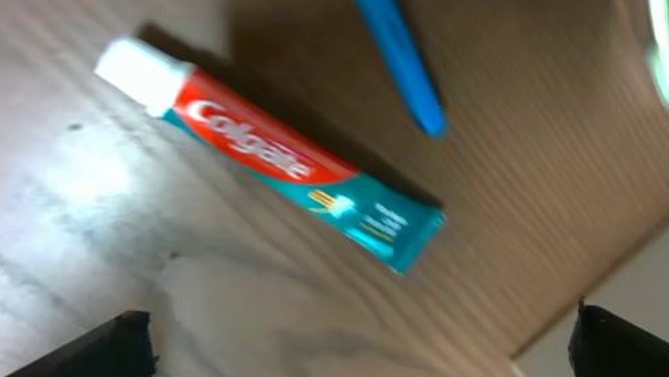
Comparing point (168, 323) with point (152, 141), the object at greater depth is point (168, 323).
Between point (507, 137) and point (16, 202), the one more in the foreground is point (16, 202).
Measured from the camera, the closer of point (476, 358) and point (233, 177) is point (233, 177).
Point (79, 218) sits 175 millimetres from the camera.
